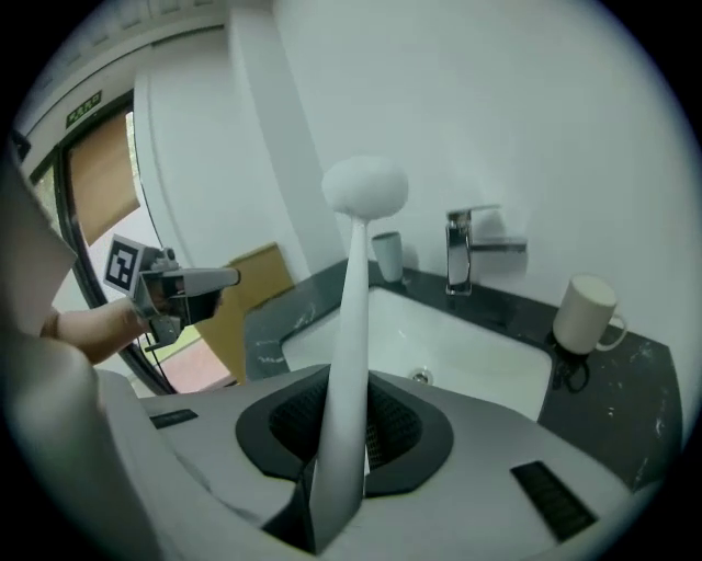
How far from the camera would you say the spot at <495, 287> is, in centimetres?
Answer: 31.6 centimetres
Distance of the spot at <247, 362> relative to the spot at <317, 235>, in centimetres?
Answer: 54.6 centimetres
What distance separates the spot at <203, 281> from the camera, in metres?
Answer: 0.165 metres
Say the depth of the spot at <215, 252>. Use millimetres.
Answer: 777 millimetres
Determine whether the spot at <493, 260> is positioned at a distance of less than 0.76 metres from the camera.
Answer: yes
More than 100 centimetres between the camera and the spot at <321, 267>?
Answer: no
